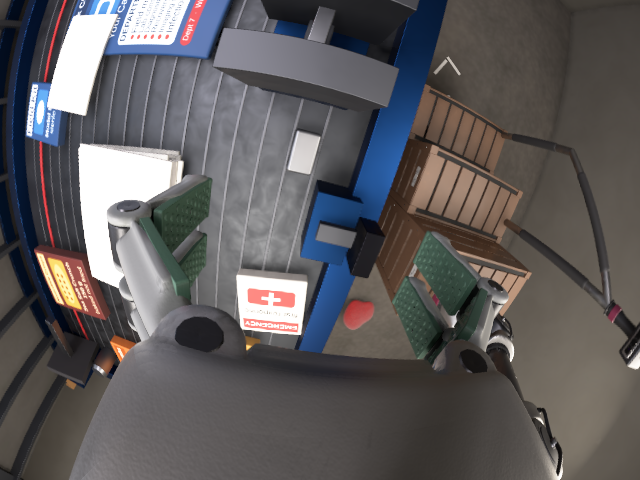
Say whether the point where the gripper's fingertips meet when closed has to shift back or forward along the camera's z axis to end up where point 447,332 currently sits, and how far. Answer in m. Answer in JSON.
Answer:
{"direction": "back", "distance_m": 0.029}

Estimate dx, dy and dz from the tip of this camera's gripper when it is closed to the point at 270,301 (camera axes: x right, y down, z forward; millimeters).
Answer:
(-141, 175, 580)

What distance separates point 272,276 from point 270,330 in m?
0.209

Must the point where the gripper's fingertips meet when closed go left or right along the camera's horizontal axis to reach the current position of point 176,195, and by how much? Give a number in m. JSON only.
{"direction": "left", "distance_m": 0.050}

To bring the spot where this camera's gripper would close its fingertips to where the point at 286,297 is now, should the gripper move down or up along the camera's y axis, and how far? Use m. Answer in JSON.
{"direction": "down", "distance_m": 0.160}

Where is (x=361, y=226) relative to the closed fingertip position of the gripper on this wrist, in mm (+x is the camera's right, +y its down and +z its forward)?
(87, -32, 374)

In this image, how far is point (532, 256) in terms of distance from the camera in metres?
1.384

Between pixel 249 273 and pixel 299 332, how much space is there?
0.260 m

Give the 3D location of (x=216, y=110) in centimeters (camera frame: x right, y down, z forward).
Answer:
(-24.7, -30.9, 51.1)

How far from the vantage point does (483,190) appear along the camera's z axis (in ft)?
2.598

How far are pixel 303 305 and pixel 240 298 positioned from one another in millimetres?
187

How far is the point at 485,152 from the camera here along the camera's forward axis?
94.4 centimetres

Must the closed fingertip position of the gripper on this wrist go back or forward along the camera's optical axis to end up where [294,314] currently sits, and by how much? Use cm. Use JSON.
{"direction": "forward", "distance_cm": 60.6}

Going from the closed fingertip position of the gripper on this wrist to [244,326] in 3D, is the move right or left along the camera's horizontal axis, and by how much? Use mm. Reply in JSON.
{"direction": "left", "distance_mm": 241}

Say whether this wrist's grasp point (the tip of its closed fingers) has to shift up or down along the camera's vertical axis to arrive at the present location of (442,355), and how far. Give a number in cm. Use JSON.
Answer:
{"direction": "down", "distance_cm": 2.1}

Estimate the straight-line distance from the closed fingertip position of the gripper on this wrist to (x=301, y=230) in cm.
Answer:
53.6

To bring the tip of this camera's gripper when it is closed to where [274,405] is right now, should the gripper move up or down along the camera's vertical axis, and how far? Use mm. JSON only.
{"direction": "down", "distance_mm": 17}

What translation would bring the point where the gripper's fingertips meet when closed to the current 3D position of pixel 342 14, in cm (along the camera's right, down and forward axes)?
(4.1, -38.5, 17.4)

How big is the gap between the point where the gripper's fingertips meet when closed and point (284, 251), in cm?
56.9

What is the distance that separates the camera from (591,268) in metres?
0.867
